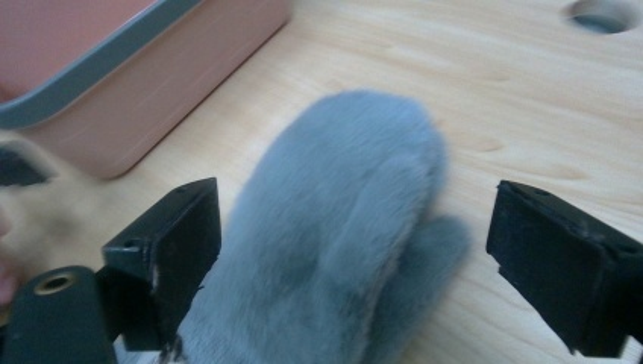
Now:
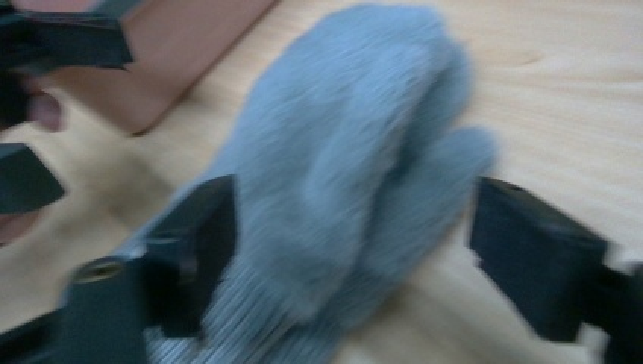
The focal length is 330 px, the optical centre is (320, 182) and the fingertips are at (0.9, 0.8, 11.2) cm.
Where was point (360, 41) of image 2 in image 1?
[361, 137]
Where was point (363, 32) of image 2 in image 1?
[363, 126]
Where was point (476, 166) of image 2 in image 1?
[457, 254]
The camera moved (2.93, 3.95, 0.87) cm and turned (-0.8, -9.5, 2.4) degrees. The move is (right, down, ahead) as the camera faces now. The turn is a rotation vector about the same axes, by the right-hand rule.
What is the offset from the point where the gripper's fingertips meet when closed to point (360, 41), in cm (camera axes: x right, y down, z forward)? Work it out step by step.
In image 1: (361, 137)
Lens distortion: small
With the camera's turn undone = (361, 137) rotated by (0.8, 9.5, -2.4) degrees = (416, 128)
Disparity in y = 128 - 41 = 87 px
Pixels from centre = 128 - 182 = -54 px
Depth = (focal length * move down - pixels from centre * move ahead) / disparity = (330 * 3.95 - (-54) * 0.87) / 87 = (1303.5 - (-46.98)) / 87 = 1350.48 / 87 = 15.5 cm
Right of the camera = (x - centre x) * depth / focal length = (360 - 320) * 15.5 / 330 = 1.9 cm
Down from the camera = (y - centre y) * depth / focal length = (41 - 182) * 15.5 / 330 = -6.6 cm
Offset = (right, down, depth) - fingertips = (1.9, -6.6, 15.5) - (0.9, 0.8, 11.2) = (1.0, -7.4, 4.3) cm
Would the fingertips close on that exact spot? no
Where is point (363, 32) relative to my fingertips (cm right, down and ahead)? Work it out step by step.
In image 1: (363, 126)
Lens distortion: small
With the camera's turn undone = (363, 126) rotated by (0.8, 9.5, -2.4) degrees = (418, 116)
Disparity in y = 116 - 32 = 84 px
Pixels from centre = 116 - 182 = -66 px
Depth = (focal length * move down - pixels from centre * move ahead) / disparity = (330 * 3.95 - (-66) * 0.87) / 84 = (1303.5 - (-57.42)) / 84 = 1360.92 / 84 = 16.2 cm
Right of the camera = (x - centre x) * depth / focal length = (363 - 320) * 16.2 / 330 = 2.1 cm
Down from the camera = (y - centre y) * depth / focal length = (32 - 182) * 16.2 / 330 = -7.4 cm
Offset = (right, down, depth) - fingertips = (2.1, -7.4, 16.2) - (0.9, 0.8, 11.2) = (1.2, -8.2, 5.0) cm
Would the fingertips close on that exact spot? no
